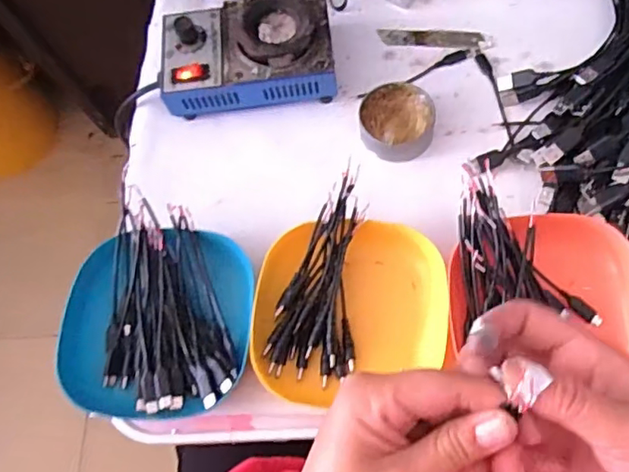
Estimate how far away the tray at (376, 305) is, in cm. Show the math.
Endpoints: (252, 315), (448, 315)
Actual size ≈ 14.9 cm
Apparent size = 448 − 252 = 196 px
Focal length ≈ 570 px
Depth = focal length × actual size ÷ apparent size = 570 × 14.9 ÷ 196 = 43.3 cm
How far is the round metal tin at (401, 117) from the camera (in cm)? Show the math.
Endpoints: (396, 82), (396, 162)
Actual size ≈ 7.0 cm
Apparent size = 162 − 82 = 80 px
Depth = focal length × actual size ÷ apparent size = 570 × 7.0 ÷ 80 = 49.9 cm
